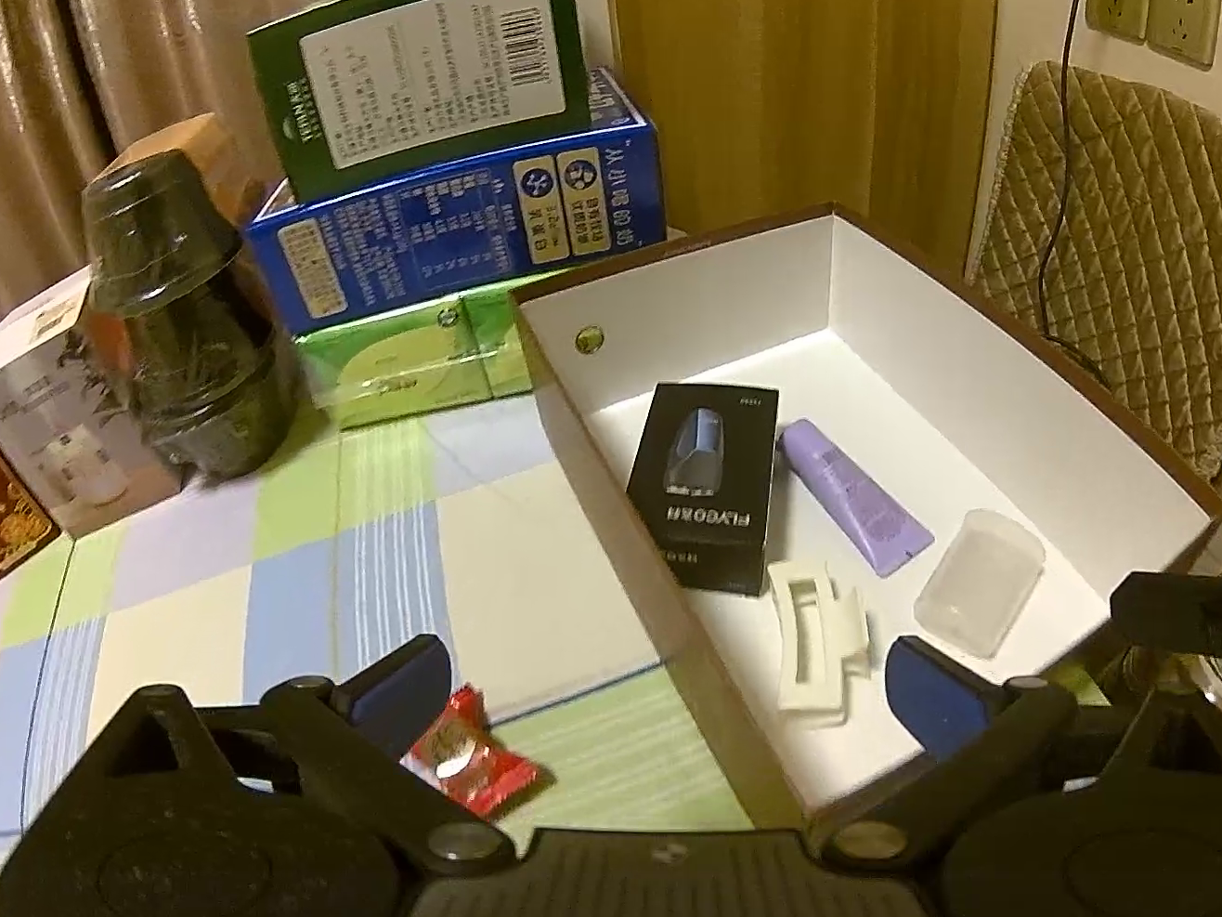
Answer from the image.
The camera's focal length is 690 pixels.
(1) If this image were displayed mirrored, would the purple tube show up on the right or left half?
Solution: left
(2) When the dark wrapped jar is dragged toward the photo's centre, which side of it trails, right or left?
Solution: left
(3) Suppose the image is mirrored top-to-bottom; is the dark wrapped jar then positioned lower in it than the red candy wrapper?
Solution: yes
(4) Were the red candy wrapper swapped with the white hair clip, would the red candy wrapper move toward the right side of the frame?
Solution: yes
(5) Suppose wrapping paper unrolled sideways across the frame reached the red candy wrapper first and the purple tube second. Which edge, right or left, did it start at?
Solution: left
(6) Rejecting the object shown higher in the frame, which of the purple tube or the red candy wrapper would be chosen?
Solution: the red candy wrapper
